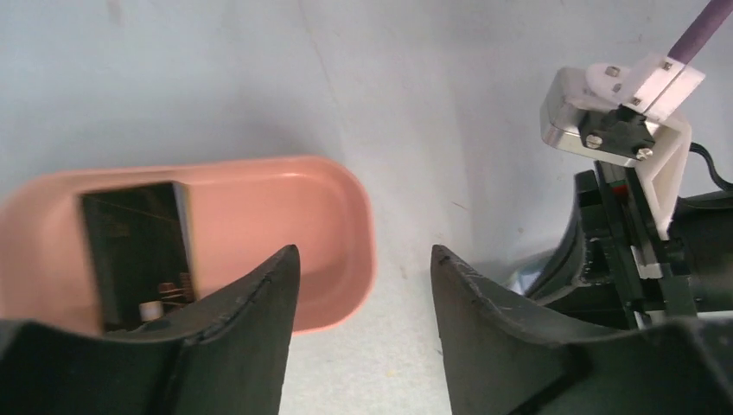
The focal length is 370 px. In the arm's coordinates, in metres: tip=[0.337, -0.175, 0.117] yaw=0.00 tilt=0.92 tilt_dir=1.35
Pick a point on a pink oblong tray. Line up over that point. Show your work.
Pink oblong tray: pixel (346, 225)
Where the gripper would land: (323, 237)
Gap right in the picture ≈ 0.016 m
Gap up in the picture ≈ 0.008 m
Picture right, in the arm's axes = (cos(yaw), sin(yaw)) = (cos(0.00), sin(0.00)) = (1.000, 0.000)
Picture up, in the arm's axes = (-sin(yaw), cos(yaw)) = (0.000, 1.000)
Move = gap right × picture right + gap up × picture up = 0.016 × (1.000, 0.000) + 0.008 × (0.000, 1.000) = (0.016, 0.008) m
Target = tip + move = (0.337, -0.175) + (0.016, 0.008) = (0.353, -0.167) m
Distance to move = √(0.016² + 0.008²) = 0.018 m
Lined up before moving (within 0.02 m)? 0.018 < 0.02, so yes
